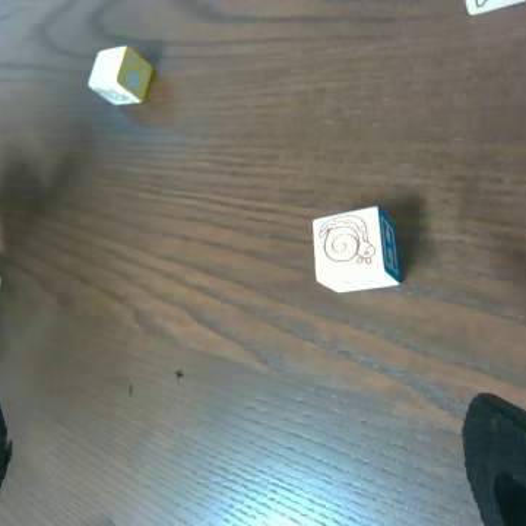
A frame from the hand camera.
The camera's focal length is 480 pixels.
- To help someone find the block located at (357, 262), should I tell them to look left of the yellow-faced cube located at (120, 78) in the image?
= no
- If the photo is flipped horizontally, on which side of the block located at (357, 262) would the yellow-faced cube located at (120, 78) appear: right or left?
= right
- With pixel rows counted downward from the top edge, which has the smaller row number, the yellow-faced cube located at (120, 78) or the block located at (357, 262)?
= the yellow-faced cube
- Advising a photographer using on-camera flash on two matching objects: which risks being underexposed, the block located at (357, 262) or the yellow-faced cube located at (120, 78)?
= the yellow-faced cube
